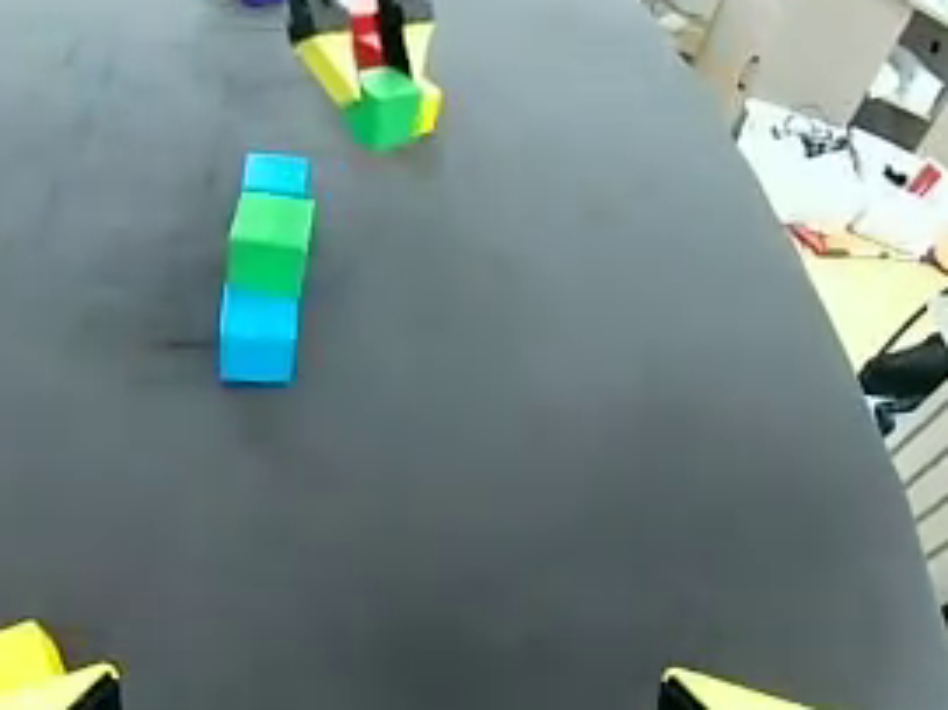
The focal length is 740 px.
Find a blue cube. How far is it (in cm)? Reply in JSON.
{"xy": [257, 323], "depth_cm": 29.0}
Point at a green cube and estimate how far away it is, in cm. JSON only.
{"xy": [271, 236], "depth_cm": 27.8}
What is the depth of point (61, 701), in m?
0.09
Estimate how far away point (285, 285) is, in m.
0.29
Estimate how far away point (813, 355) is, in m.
0.39
